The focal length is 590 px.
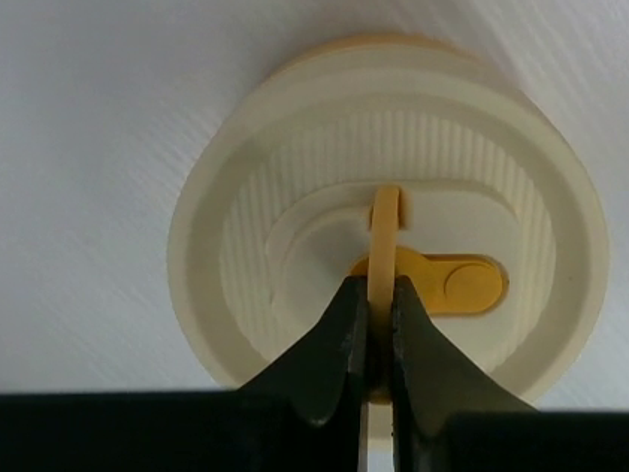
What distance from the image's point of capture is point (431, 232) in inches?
5.92

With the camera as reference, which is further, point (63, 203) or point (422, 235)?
point (63, 203)

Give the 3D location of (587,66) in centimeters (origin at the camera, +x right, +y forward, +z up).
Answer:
(9.0, 18.2, 5.6)

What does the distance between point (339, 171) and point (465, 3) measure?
0.247 feet

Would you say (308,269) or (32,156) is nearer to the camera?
(308,269)

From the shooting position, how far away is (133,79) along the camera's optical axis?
0.200 m

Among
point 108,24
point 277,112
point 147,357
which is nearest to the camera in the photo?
point 277,112

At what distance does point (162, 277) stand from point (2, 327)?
0.246ft

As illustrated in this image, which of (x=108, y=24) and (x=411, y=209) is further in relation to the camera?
(x=108, y=24)

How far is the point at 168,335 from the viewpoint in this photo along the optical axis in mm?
249

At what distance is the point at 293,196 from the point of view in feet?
0.501

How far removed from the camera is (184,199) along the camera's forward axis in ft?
0.503

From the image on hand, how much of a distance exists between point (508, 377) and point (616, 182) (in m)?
0.087

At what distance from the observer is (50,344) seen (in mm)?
257

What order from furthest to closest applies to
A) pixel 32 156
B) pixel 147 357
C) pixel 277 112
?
pixel 147 357
pixel 32 156
pixel 277 112

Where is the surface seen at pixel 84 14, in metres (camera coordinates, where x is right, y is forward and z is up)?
(-0.073, 0.192, 0.071)

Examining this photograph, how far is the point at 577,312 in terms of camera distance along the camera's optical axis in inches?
6.24

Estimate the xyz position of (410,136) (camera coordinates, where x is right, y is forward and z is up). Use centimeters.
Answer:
(2.4, 14.4, 2.5)

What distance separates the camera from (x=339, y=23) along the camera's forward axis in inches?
7.26

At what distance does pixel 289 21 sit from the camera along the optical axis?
7.32 inches

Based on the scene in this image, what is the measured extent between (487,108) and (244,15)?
8.9 cm

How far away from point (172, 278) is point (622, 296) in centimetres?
17.1

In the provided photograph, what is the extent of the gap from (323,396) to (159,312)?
180mm
